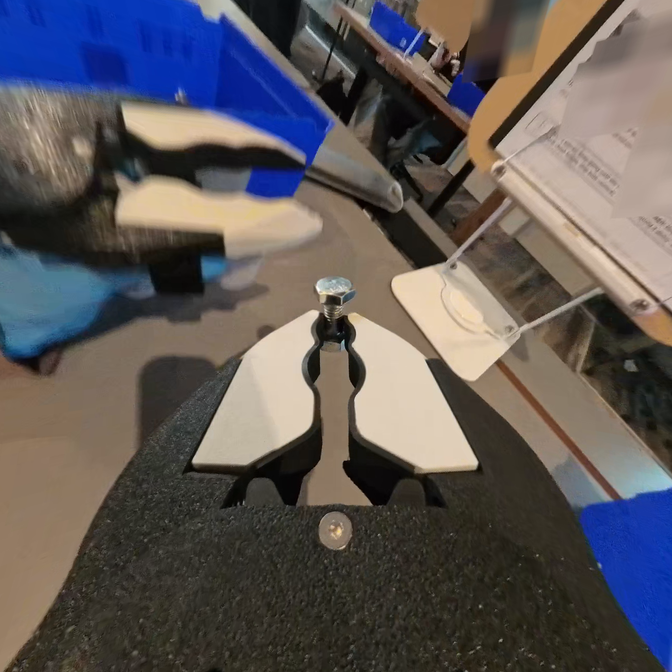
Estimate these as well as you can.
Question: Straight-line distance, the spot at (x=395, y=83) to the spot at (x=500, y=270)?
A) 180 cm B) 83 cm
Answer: A

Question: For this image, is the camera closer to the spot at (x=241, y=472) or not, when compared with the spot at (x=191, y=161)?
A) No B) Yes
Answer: B

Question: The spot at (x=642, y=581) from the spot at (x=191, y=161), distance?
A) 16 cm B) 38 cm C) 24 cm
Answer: B

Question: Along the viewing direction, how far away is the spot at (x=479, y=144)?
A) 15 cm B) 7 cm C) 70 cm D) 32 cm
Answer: D

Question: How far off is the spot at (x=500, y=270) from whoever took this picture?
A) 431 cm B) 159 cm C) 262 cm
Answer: C

